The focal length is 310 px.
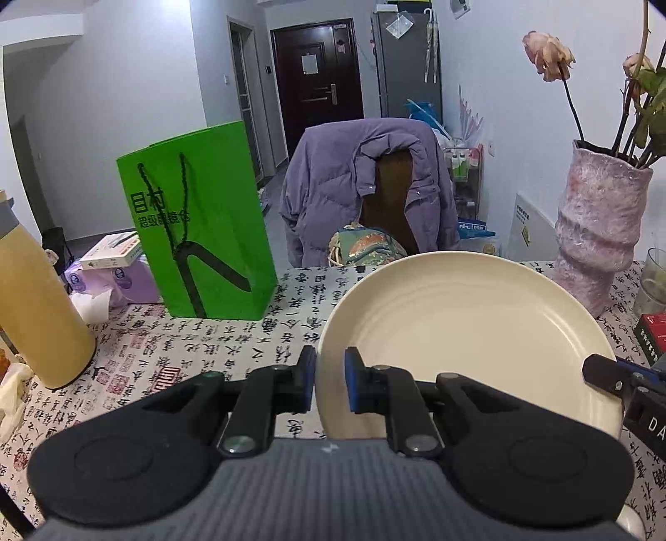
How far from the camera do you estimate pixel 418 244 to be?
1031 mm

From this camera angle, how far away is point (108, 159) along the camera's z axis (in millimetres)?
2460

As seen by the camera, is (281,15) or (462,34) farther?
(281,15)

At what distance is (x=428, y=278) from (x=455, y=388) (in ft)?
0.466

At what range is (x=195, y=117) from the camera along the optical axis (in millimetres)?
2260

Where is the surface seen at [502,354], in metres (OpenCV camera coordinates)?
(0.115, 0.052, 0.183)

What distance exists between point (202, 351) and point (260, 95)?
4.125 m

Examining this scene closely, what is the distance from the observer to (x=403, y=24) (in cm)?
203.7

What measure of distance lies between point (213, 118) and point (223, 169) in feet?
8.576

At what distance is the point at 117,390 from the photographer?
350 mm

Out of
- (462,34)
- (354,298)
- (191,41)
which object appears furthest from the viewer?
(191,41)

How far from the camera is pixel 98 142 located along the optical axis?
2354mm

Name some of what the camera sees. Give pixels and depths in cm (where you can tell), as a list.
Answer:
- purple jacket (366, 187): 100.6 cm
- large cream plate (462, 329): 20.0 cm
- yellow bottle (38, 316)
- table (217, 346): 40.9 cm
- green paper bag (196, 225): 38.2 cm

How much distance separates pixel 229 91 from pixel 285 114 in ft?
5.661

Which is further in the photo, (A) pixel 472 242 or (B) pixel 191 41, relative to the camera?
(B) pixel 191 41

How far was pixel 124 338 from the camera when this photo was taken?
1.418 ft

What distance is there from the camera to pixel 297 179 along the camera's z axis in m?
1.037

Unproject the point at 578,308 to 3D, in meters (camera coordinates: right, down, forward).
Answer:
(0.180, 0.023, 0.173)
